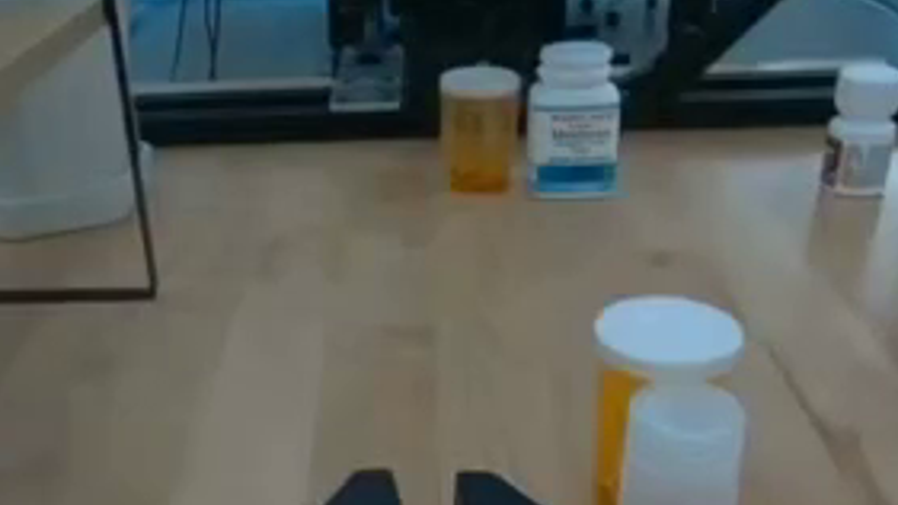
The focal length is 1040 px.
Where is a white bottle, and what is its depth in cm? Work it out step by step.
Location: (573, 97)
Edge pixels: (573, 43), (573, 196)
Size in the image = 196 - 43 = 153 px
Actual size ≈ 8.5 cm
Distance = focal length · actual size / size in the image = 1040 · 8.5 / 153 = 57.8 cm
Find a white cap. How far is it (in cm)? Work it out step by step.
Location: (666, 337)
Edge pixels: (599, 338), (743, 338)
Size in the image = 743 - 599 = 144 px
Actual size ≈ 4.3 cm
Distance = focal length · actual size / size in the image = 1040 · 4.3 / 144 = 31.1 cm
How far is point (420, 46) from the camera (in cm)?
70.1
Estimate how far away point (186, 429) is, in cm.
40.7
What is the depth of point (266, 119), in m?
0.728
